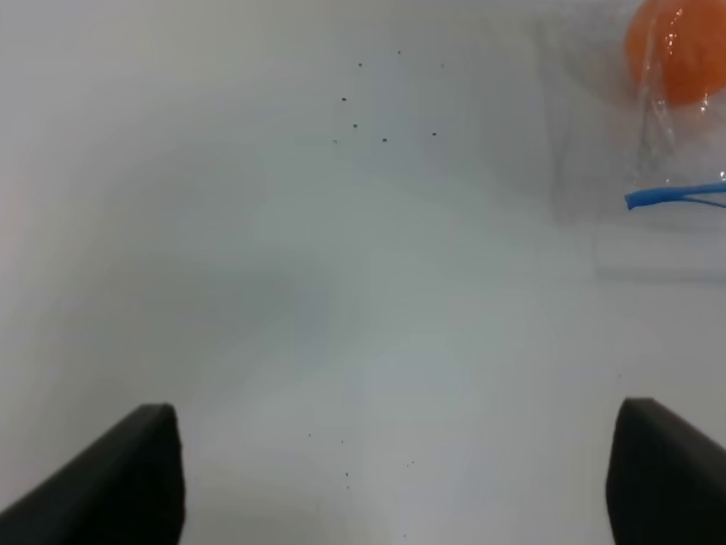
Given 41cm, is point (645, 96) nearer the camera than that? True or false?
false
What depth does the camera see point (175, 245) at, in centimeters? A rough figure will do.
46cm
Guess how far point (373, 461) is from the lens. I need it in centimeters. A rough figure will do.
38cm
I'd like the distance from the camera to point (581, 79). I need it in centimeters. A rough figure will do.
54cm
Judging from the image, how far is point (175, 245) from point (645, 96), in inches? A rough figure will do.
13in
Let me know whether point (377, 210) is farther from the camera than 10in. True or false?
true
